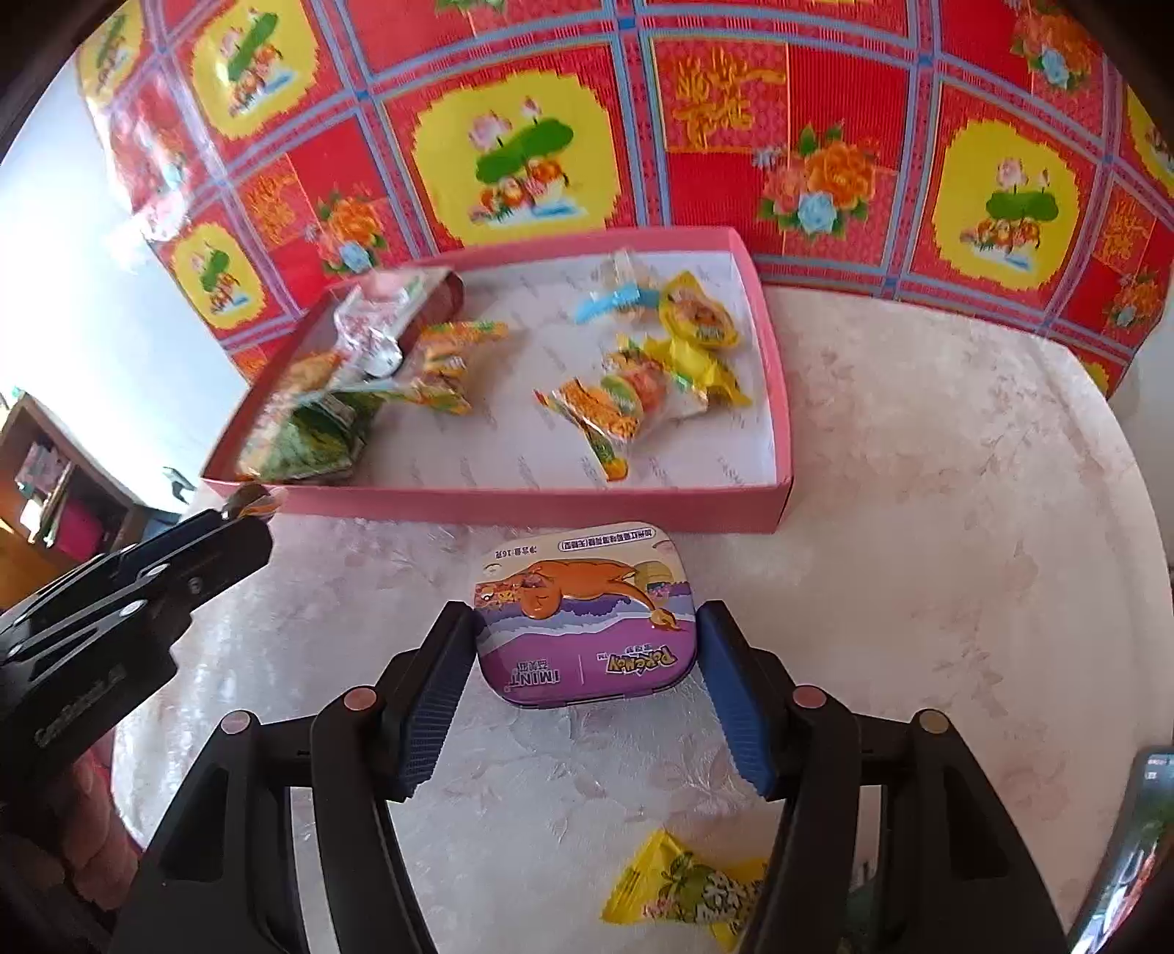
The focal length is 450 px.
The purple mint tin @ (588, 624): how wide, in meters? Best guess: 0.056 m.
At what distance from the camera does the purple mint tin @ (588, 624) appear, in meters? 0.110 m or so.
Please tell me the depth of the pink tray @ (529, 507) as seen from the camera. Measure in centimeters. 14.4 cm.
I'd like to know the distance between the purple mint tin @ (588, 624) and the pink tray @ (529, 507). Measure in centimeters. Straight line: 4.8 cm.
